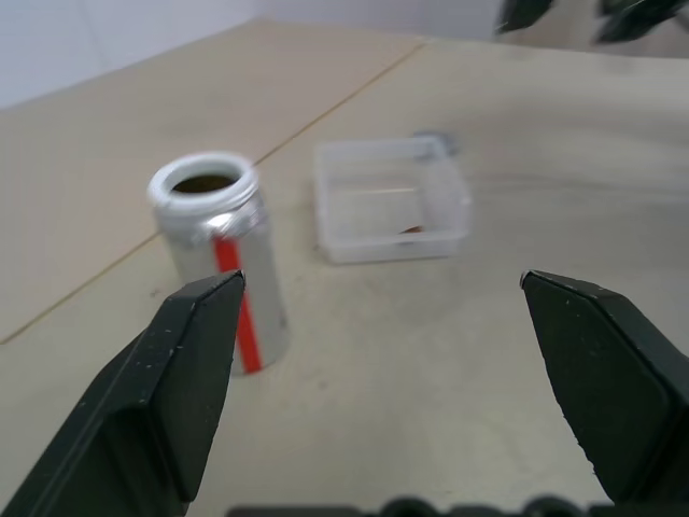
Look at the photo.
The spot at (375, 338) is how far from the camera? About 236 mm.
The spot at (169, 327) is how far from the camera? About 70 mm.
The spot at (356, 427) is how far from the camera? About 197 mm.
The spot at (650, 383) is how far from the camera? About 62 mm.
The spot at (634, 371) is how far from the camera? About 65 mm.
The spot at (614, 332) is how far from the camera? About 70 mm.
